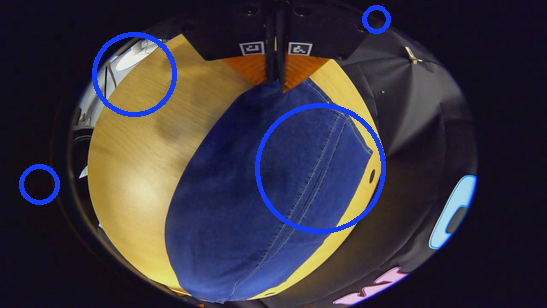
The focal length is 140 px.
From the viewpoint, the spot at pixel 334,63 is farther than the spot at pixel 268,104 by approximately 0.058 m.
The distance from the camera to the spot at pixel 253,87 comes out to 0.132 m.
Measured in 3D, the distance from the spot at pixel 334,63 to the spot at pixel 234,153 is 0.274 m.
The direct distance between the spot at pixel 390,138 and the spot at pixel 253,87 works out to 0.656 m.
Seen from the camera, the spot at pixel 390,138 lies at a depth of 0.465 m.
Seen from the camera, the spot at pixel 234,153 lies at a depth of 0.132 m.
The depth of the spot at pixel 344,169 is 0.257 m.
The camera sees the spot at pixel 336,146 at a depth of 0.224 m.
